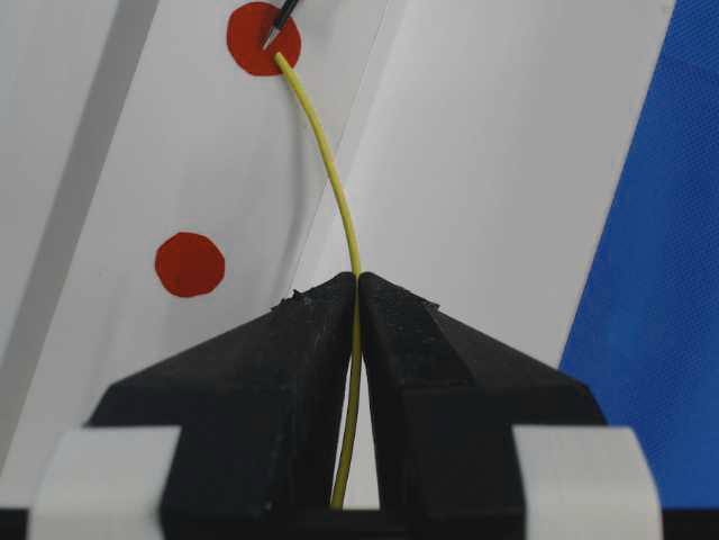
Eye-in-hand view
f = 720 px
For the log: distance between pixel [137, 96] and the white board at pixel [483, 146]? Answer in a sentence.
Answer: As the crow flies, pixel [137, 96] to the white board at pixel [483, 146] is 98mm.
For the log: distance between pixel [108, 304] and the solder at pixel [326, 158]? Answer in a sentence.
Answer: As the crow flies, pixel [108, 304] to the solder at pixel [326, 158] is 66mm.
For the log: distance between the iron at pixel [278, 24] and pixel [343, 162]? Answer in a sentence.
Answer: As the crow flies, the iron at pixel [278, 24] to pixel [343, 162] is 44mm.
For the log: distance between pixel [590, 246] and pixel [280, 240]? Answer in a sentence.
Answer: As the crow flies, pixel [590, 246] to pixel [280, 240] is 96mm.
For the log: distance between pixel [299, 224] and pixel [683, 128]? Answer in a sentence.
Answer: As the crow flies, pixel [299, 224] to pixel [683, 128] is 128mm.
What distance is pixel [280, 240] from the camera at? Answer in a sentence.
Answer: The scene depth at pixel [280, 240] is 183mm.
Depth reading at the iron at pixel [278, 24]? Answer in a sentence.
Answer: The image puts the iron at pixel [278, 24] at a depth of 170mm.
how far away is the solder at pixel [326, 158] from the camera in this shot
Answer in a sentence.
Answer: The range from the camera to the solder at pixel [326, 158] is 178mm.
